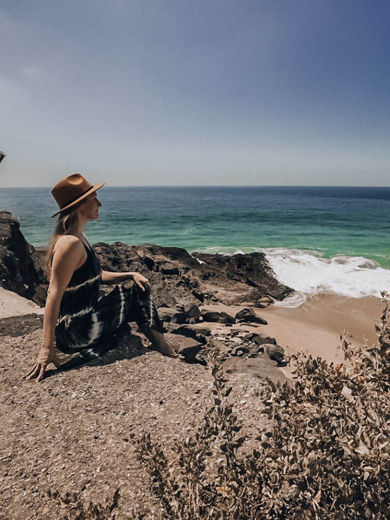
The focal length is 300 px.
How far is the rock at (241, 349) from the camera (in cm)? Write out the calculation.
Edges: (231, 354), (249, 350)
True size ≈ 33.5 cm
Apparent size = √((249 - 231)² + (354 - 350)²) = 18 px
Distance = focal length × true size / apparent size = 300 × 33.5 / 18 = 558.3 cm
